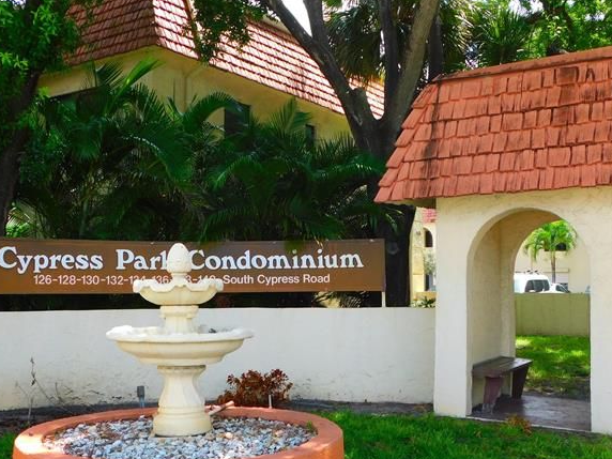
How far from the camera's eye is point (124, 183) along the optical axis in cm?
1100

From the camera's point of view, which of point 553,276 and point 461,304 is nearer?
point 461,304

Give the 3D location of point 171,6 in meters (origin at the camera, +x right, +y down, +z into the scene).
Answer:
(-2.57, -4.26, 13.96)

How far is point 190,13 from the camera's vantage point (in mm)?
14351

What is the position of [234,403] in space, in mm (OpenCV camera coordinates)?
(-924, 2263, 9393)

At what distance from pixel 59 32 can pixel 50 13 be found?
26 cm

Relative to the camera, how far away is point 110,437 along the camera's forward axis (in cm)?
647

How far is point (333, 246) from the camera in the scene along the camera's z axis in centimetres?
1054

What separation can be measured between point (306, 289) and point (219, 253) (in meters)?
1.35

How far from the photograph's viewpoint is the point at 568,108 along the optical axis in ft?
28.3

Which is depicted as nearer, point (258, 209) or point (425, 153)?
point (425, 153)

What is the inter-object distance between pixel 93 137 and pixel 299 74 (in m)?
7.47

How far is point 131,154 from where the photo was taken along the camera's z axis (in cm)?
1093

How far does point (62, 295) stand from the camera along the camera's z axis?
1057 cm

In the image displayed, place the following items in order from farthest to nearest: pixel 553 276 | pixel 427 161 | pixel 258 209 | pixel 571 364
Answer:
pixel 553 276, pixel 571 364, pixel 258 209, pixel 427 161

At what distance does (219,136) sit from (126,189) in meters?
2.52

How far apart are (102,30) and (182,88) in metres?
1.88

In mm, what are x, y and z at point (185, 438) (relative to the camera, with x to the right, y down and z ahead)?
(-1048, 1817, 6281)

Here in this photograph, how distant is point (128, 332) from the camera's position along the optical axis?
20.0ft

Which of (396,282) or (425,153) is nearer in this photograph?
(425,153)

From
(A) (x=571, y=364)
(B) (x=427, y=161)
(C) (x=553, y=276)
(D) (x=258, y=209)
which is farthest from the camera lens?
(C) (x=553, y=276)

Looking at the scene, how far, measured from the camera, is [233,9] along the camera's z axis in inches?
521

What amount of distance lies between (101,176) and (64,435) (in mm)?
5464
